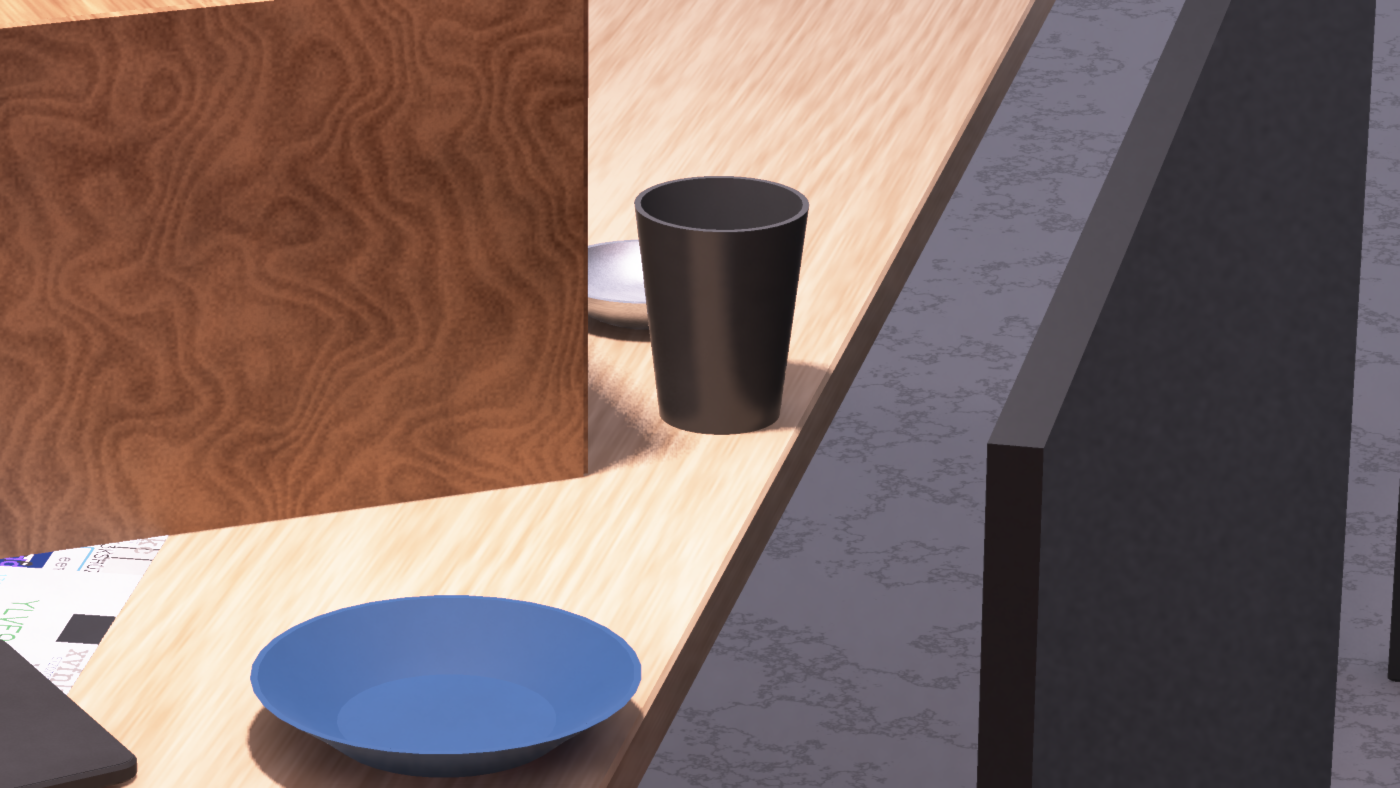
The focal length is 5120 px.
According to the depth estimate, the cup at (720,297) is 2.34 metres from the camera.
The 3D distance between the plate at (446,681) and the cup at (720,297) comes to 0.31 metres.
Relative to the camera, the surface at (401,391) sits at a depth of 2.27 metres.
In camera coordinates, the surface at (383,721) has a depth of 2.06 metres.
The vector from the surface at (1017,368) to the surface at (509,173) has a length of 2.39 metres.
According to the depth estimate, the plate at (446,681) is 2.10 metres from the camera.
